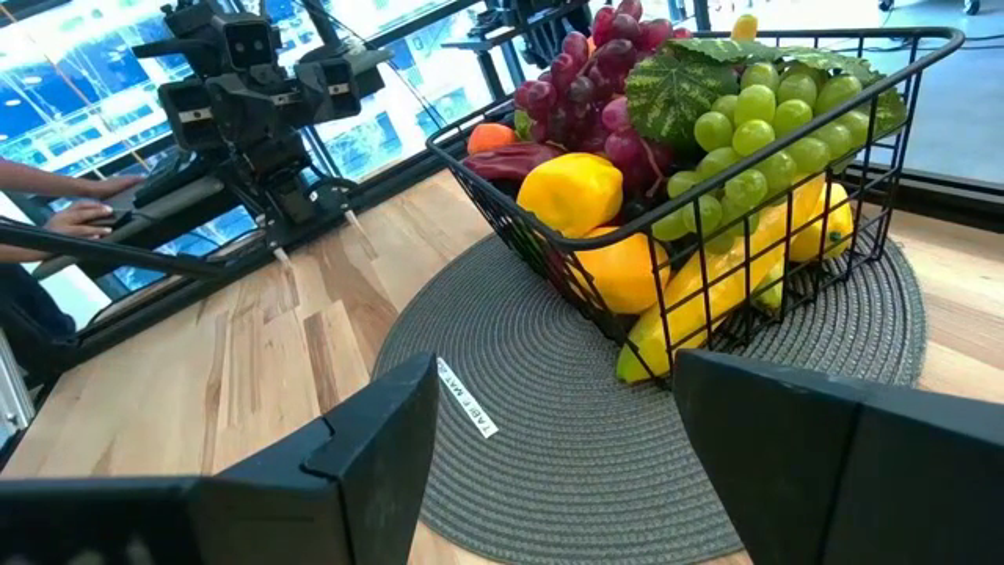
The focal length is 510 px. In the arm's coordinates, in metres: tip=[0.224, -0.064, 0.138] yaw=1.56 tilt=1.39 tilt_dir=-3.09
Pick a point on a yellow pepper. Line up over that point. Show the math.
Yellow pepper: pixel (570, 190)
Spot straight below the gripper: below the picture
Error right in the picture ≈ 0.009 m
Error up in the picture ≈ 0.186 m
Picture right, in the arm's axes = (cos(yaw), sin(yaw)) = (cos(1.56), sin(1.56)) = (0.011, 1.000)
Picture up, in the arm's axes = (-sin(yaw), cos(yaw)) = (-1.000, 0.011)
Move = error right · picture right + error up · picture up = 0.009 · (0.011, 1.000) + 0.186 · (-1.000, 0.011) = (-0.186, 0.011) m
New position = tip + move = (0.224, -0.064) + (-0.186, 0.011) = (0.038, -0.053) m
Distance to move = √((-0.186)² + 0.011²) = 0.186 m
Lined up before the move (within 0.02 m)? 0.186 ≥ 0.02, so no
